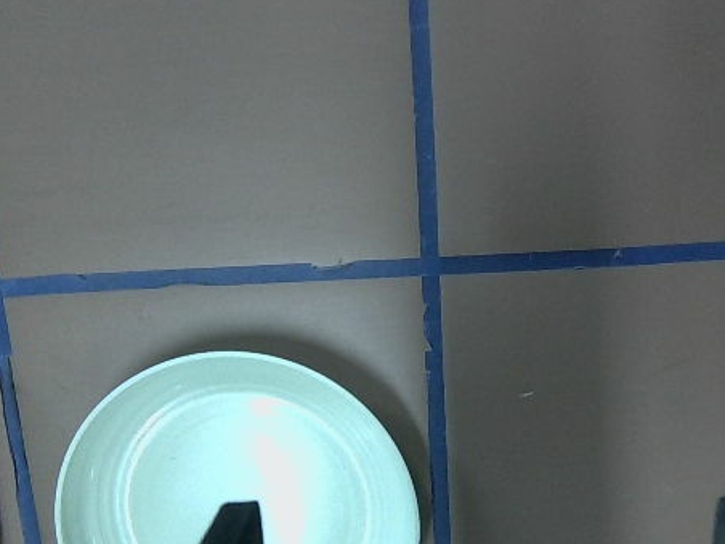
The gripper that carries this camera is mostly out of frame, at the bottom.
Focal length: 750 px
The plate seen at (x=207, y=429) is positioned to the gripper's left.
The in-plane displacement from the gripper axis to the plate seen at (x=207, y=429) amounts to 14.1 centimetres to the left and 6.3 centimetres down.
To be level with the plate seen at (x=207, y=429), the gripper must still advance 24.4 centimetres.
